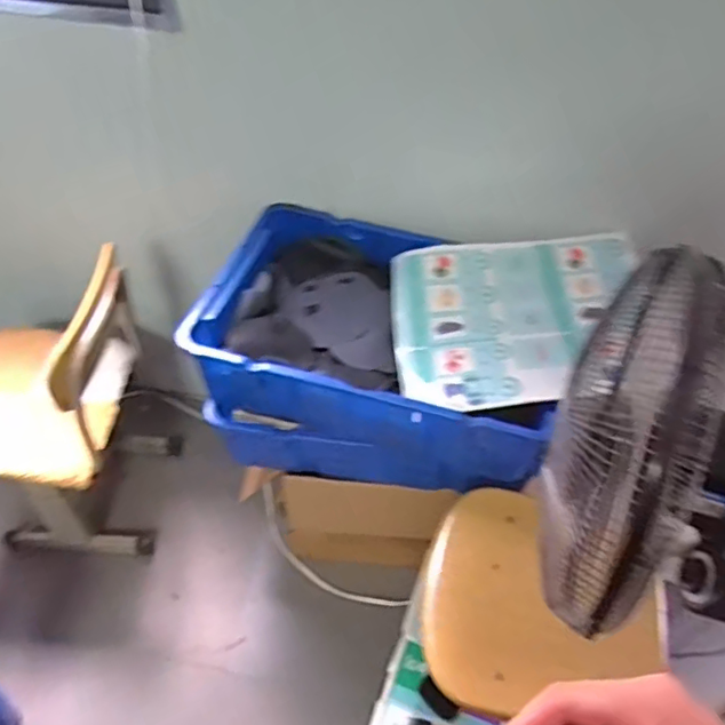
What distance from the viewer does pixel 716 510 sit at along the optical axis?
2.211 ft

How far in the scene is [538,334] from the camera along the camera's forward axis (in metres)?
1.182

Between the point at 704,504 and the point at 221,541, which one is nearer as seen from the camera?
the point at 704,504

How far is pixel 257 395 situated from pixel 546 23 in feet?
2.912

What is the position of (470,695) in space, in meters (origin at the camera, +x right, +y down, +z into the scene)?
(0.153, 0.471, 0.932)

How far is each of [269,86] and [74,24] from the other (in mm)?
420

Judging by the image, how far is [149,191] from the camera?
4.777 ft

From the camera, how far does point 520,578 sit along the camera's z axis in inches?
40.39

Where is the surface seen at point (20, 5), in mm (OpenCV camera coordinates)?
(-630, -658, 1215)

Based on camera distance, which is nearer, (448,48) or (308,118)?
(448,48)

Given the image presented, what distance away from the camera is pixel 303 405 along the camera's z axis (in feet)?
3.798

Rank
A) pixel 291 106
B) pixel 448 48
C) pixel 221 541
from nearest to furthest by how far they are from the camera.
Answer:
pixel 448 48, pixel 291 106, pixel 221 541

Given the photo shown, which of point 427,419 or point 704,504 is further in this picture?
point 427,419

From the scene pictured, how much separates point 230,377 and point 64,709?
0.887 meters

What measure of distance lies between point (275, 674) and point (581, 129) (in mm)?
1393

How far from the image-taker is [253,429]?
1.227 meters

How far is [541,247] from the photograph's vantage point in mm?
1295

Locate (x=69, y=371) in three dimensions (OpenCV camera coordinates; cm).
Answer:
(-50.0, 1.5, 112.6)

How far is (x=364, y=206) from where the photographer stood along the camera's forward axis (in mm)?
1661

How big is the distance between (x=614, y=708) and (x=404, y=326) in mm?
930

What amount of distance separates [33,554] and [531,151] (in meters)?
1.508

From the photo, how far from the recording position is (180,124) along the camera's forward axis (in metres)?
1.468

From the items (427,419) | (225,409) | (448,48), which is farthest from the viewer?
(448,48)
